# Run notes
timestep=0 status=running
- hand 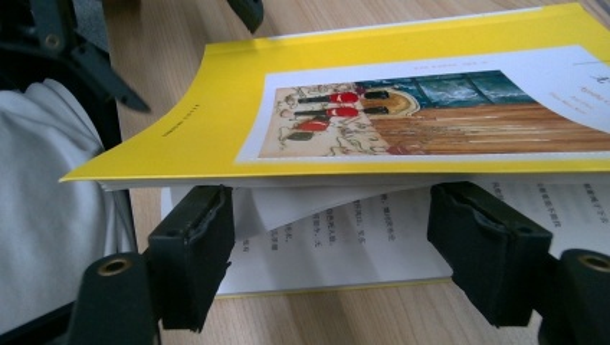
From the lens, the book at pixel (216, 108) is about 13.7 cm away.
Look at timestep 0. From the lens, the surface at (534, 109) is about 12.4 cm away.
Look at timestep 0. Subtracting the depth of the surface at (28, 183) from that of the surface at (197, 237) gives -11.4 cm.
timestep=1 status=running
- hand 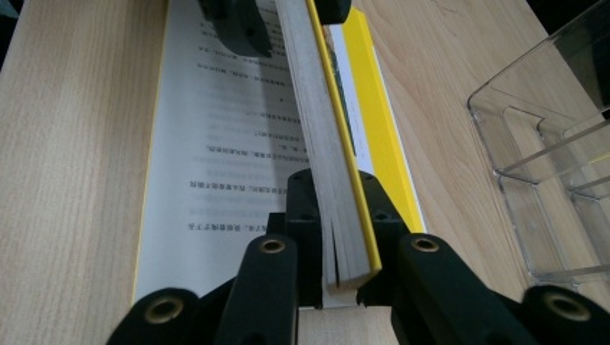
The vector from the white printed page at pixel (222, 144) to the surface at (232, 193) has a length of 3.0 cm.
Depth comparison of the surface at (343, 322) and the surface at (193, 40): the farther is the surface at (193, 40).
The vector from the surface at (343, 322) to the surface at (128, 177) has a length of 12.0 cm.
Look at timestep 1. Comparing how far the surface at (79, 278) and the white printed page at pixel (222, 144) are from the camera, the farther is the white printed page at pixel (222, 144).
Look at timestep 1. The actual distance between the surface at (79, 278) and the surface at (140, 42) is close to 12.6 cm.
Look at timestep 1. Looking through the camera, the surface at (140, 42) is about 17.3 cm away.
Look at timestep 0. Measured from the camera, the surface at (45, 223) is 17.4 cm away.
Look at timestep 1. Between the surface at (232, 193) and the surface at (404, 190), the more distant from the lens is the surface at (404, 190).
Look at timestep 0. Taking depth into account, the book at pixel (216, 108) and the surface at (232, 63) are 5.7 cm apart.
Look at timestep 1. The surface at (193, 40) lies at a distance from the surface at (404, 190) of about 15.6 cm.
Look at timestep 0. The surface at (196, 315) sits 6.8 cm from the camera.
